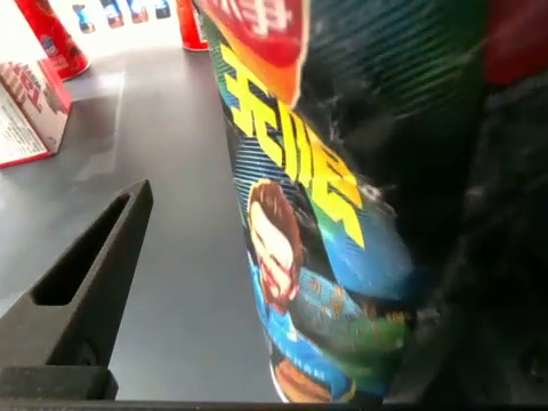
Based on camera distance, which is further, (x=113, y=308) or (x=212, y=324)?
(x=212, y=324)

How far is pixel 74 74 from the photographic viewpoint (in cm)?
41.7

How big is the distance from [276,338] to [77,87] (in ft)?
1.307

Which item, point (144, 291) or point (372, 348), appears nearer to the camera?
point (372, 348)

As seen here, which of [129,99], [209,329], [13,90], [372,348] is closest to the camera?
[372,348]

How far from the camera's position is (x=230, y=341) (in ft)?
0.609

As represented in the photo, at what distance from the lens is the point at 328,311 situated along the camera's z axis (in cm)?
8.2

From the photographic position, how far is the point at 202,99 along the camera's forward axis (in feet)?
1.148

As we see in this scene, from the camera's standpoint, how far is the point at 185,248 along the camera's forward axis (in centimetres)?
23.0

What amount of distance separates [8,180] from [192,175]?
0.157 meters

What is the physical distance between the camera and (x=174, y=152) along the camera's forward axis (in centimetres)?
29.8

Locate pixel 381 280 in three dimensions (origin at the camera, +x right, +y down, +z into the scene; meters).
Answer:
(0.019, 0.014, 0.068)

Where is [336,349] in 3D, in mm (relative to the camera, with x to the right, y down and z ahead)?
(15, 35, 89)

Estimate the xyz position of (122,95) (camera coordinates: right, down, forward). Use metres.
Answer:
(-0.154, -0.112, 0.376)

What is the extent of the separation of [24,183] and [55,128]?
0.198 feet

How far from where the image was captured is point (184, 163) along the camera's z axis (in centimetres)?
28.6

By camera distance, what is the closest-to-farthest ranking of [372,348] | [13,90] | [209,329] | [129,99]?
[372,348], [209,329], [13,90], [129,99]

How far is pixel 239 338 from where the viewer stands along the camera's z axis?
0.186 meters

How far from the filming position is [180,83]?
0.377 meters

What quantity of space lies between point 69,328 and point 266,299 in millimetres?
53

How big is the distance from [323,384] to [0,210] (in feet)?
0.918

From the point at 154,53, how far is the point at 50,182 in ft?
0.738

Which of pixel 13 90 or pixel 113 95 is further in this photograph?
pixel 113 95
